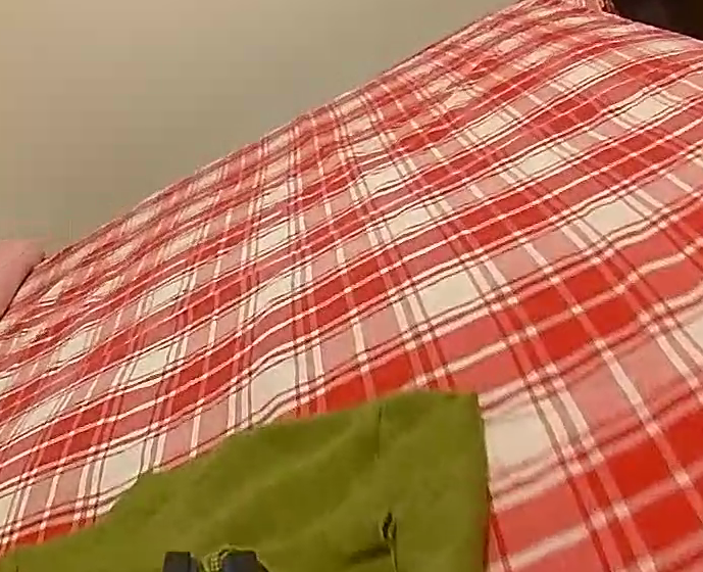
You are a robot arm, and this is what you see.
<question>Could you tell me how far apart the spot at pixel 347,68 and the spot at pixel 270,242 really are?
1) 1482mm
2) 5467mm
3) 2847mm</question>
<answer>1</answer>
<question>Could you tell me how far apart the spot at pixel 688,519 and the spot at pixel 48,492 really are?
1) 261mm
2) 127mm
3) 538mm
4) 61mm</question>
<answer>3</answer>
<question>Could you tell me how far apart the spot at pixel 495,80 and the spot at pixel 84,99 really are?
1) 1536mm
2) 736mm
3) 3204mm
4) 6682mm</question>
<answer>1</answer>
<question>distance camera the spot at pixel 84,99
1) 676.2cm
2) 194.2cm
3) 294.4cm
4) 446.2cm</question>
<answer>2</answer>
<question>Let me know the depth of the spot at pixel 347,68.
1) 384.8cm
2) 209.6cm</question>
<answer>2</answer>
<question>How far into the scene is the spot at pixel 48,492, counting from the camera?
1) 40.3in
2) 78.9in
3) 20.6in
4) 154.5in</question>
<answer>3</answer>
